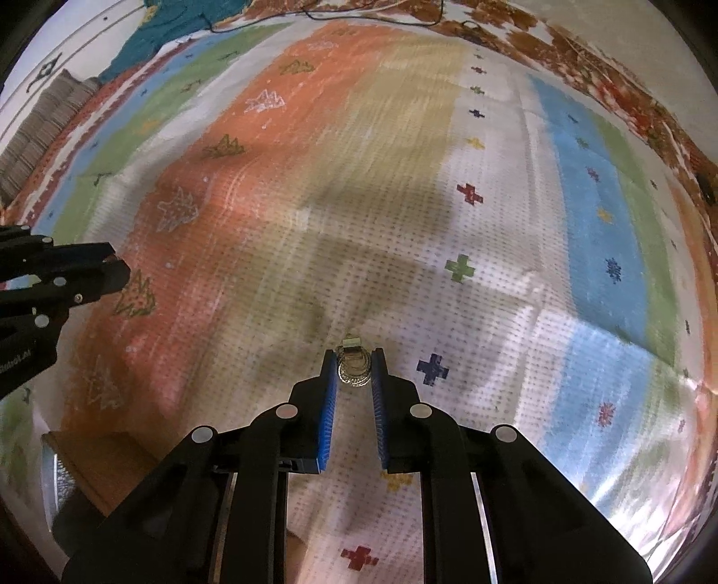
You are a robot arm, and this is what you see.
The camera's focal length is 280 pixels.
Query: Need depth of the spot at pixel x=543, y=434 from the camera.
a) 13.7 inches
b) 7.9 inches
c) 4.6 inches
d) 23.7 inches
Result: c
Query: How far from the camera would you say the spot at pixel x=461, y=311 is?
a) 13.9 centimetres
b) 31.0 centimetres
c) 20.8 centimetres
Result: a
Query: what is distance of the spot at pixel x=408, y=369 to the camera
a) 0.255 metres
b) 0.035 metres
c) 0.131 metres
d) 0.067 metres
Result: c
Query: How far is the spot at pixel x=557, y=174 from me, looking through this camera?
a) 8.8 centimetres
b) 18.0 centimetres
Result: b
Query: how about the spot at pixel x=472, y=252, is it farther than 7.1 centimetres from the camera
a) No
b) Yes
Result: b
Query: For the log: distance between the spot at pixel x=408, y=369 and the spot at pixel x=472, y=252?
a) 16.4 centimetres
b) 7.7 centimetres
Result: b
